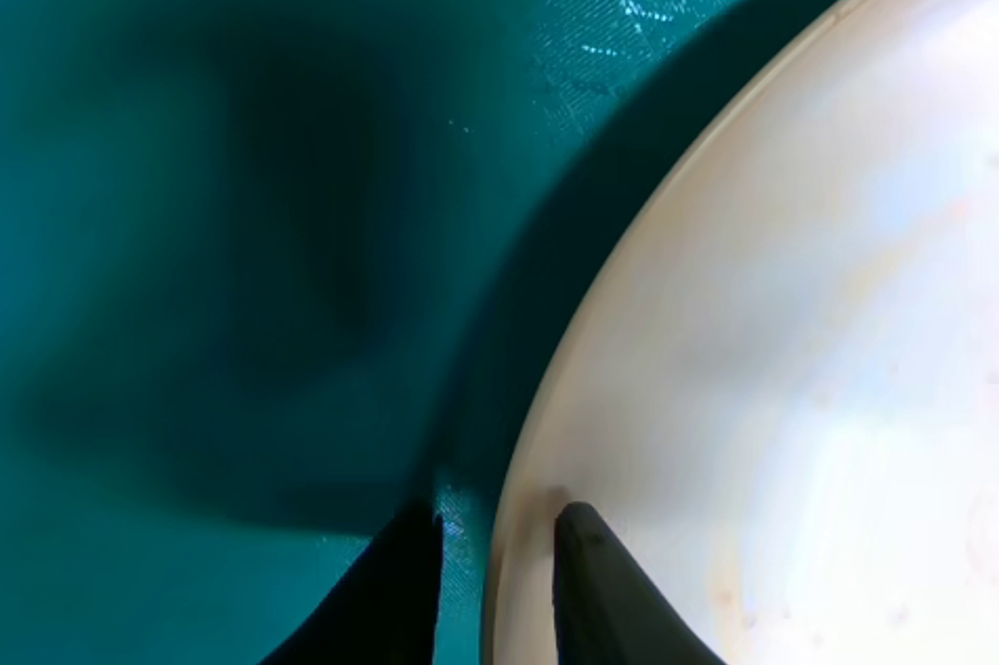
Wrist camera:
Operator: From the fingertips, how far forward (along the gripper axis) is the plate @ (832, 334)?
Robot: The plate @ (832, 334): 1.4cm.
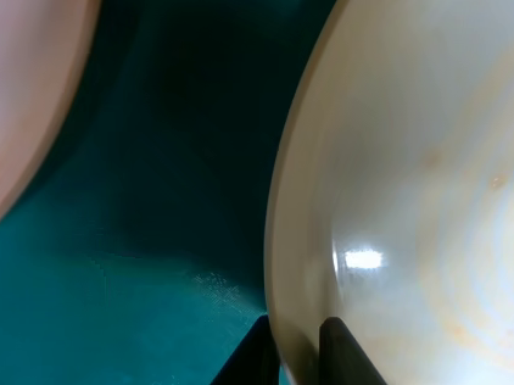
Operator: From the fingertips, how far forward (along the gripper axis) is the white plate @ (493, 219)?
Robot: The white plate @ (493, 219): 1.3cm.
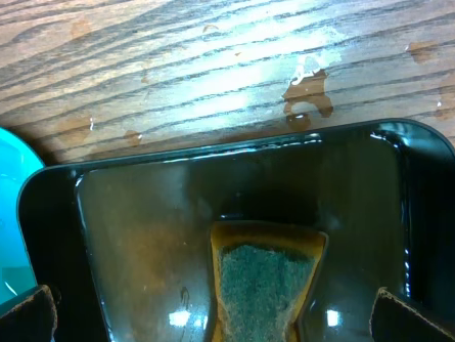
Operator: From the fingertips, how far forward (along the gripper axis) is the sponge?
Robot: The sponge: 4.8cm.
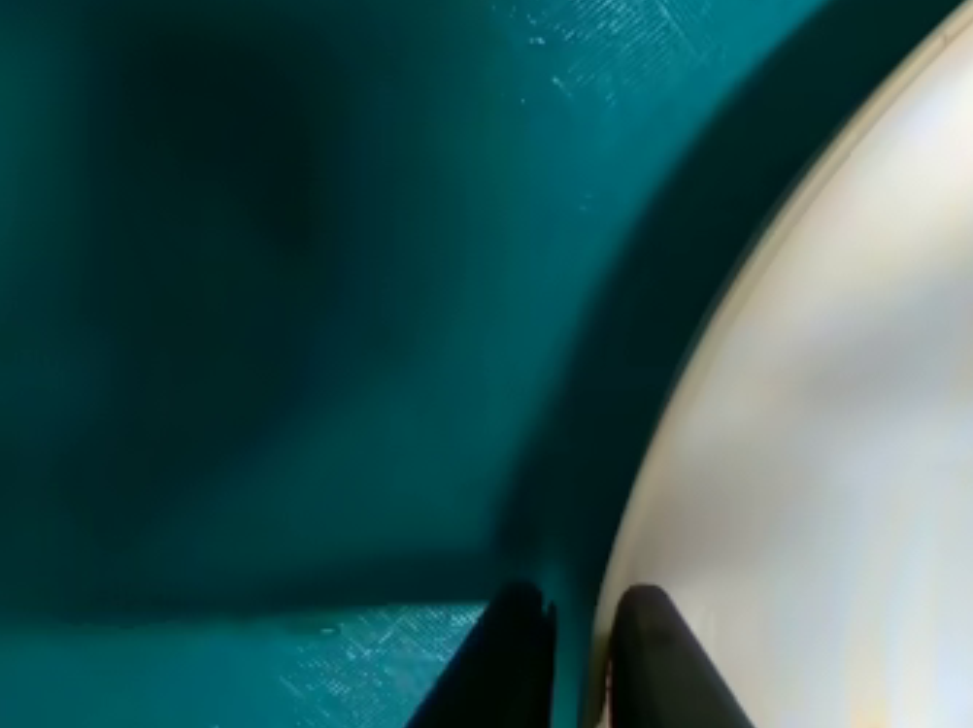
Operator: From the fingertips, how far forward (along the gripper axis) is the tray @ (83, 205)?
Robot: The tray @ (83, 205): 0.9cm.
